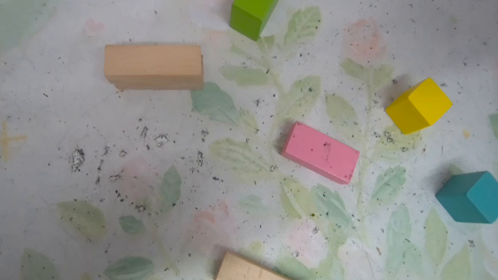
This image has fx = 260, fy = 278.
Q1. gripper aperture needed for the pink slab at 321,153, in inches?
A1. Approximately 1.2 inches

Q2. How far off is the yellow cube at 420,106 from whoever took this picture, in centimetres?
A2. Approximately 22.0 centimetres

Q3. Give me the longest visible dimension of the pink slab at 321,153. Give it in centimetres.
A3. Approximately 6.2 centimetres

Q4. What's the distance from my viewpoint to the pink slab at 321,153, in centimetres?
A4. Approximately 22.2 centimetres

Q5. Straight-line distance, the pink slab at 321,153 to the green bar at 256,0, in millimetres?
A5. Approximately 133 millimetres

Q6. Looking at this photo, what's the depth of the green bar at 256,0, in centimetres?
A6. Approximately 22.4 centimetres

